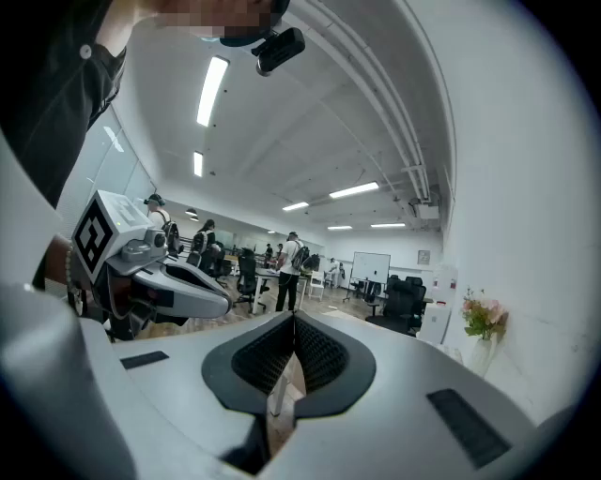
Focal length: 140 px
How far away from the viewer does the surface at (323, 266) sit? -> approximately 581.6 centimeters
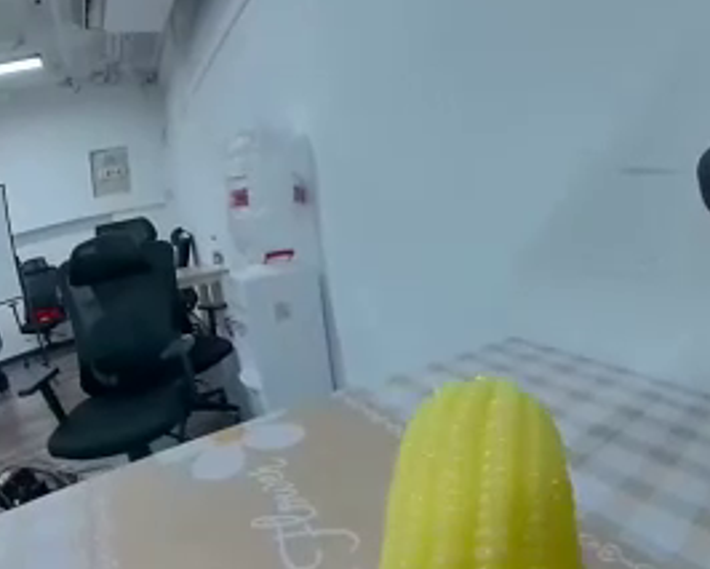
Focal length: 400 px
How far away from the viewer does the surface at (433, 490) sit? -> approximately 8.1 centimeters
